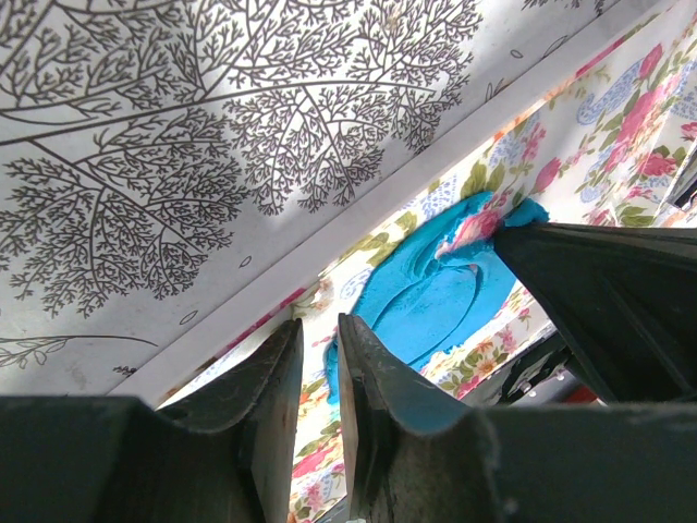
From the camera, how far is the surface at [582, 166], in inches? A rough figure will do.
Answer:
Somewhere near 8 inches.
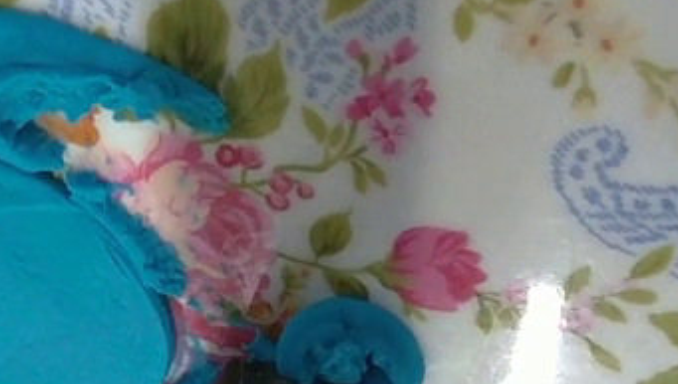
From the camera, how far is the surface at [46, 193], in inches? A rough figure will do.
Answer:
Somewhere near 5 inches.
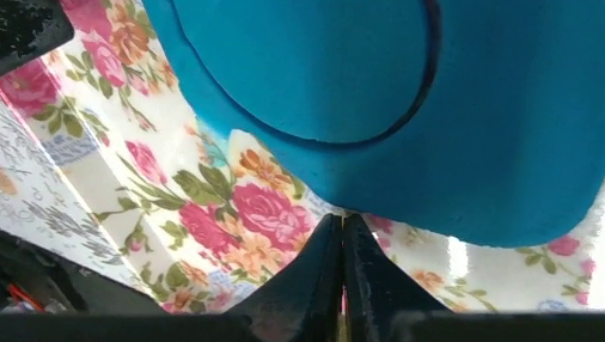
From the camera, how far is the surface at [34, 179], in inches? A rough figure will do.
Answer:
Somewhere near 11 inches.
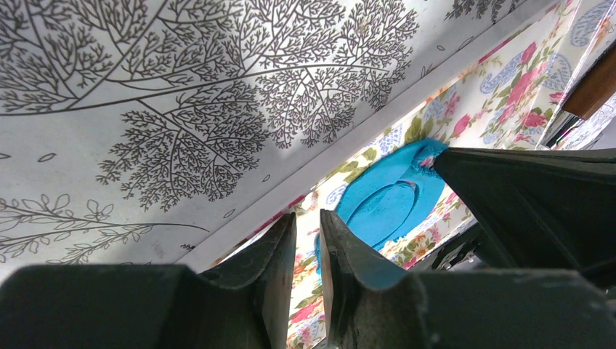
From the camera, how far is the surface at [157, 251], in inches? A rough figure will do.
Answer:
Somewhere near 5 inches.
